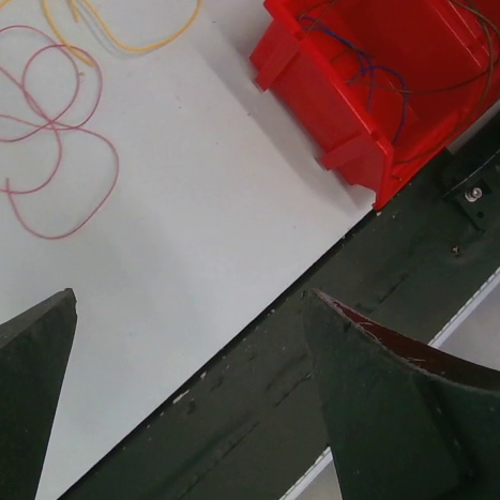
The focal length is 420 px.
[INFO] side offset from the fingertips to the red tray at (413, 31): Right 18.7 cm.
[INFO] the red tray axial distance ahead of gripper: 27.6 cm.
